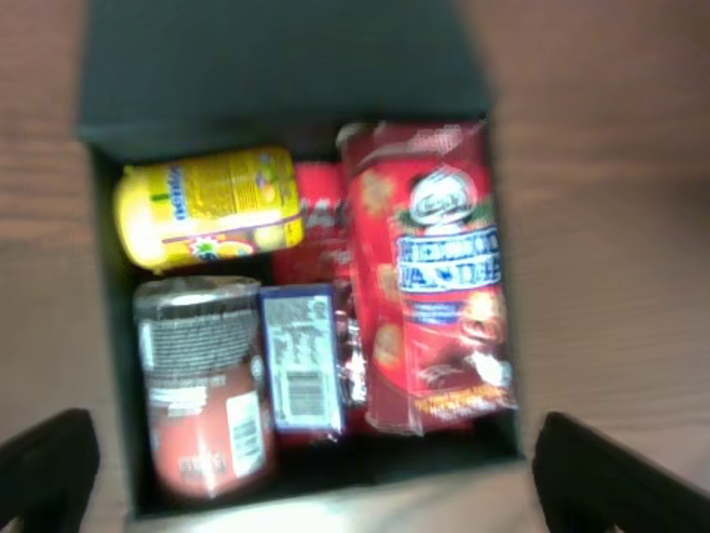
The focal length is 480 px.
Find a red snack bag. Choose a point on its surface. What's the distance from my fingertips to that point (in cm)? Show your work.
Where the fingertips would meet: at (305, 436), depth ≈ 9.5 cm
Red snack bag: at (423, 237), depth ≈ 22.5 cm
Forward = object depth - fingertip depth = 22.5 - 9.5 = 13.0 cm
Right of the fingertips ≈ 5.4 cm
Down from the fingertips ≈ -4.7 cm
Total distance = √(forward² + right² + down²) = √(13.0² + 5.4² + (-4.7)²) = 14.8 cm
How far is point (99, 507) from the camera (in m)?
0.296
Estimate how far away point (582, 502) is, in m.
0.077
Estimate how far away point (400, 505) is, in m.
0.313
